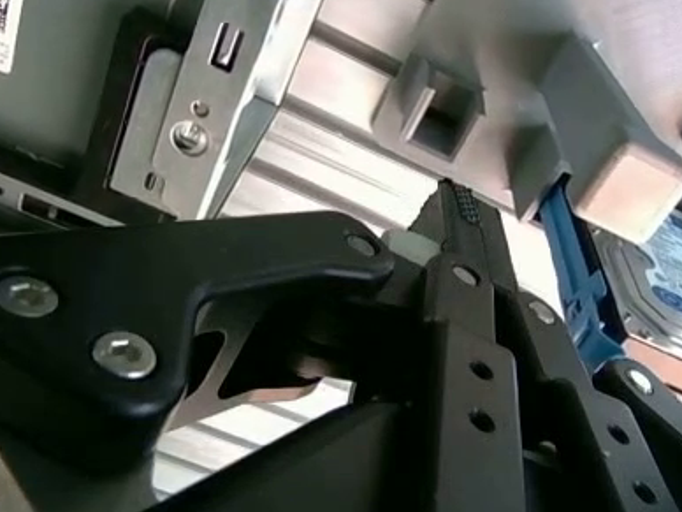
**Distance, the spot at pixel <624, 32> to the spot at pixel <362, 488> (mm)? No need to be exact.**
The estimated distance from the spot at pixel <362, 488> to the spot at pixel <624, 32> is 297 mm.

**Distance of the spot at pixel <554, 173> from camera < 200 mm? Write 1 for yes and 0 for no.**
0

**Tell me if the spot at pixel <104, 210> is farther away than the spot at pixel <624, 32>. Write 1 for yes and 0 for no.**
0

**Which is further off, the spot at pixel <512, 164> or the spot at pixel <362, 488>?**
Of the spot at pixel <512, 164> and the spot at pixel <362, 488>, the more remote from the camera is the spot at pixel <512, 164>.

